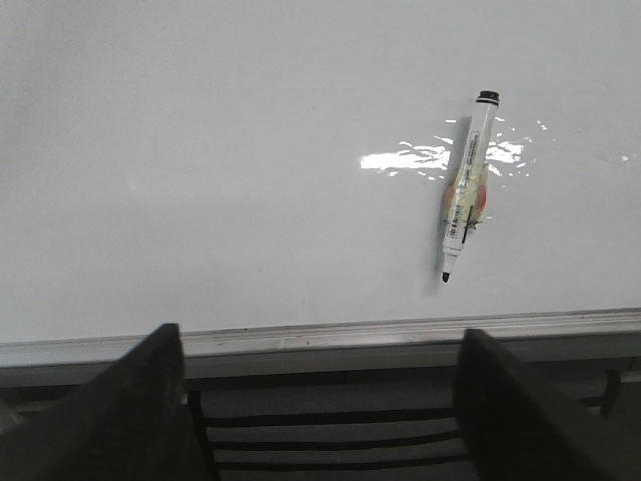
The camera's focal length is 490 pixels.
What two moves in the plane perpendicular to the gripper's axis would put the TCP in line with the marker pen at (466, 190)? right 106 millimetres and down 31 millimetres
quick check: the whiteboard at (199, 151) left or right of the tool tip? left
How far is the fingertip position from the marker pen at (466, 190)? 260 millimetres
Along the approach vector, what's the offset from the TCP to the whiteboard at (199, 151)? 273 millimetres
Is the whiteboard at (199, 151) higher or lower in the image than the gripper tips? higher
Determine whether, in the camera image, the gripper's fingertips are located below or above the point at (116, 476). above
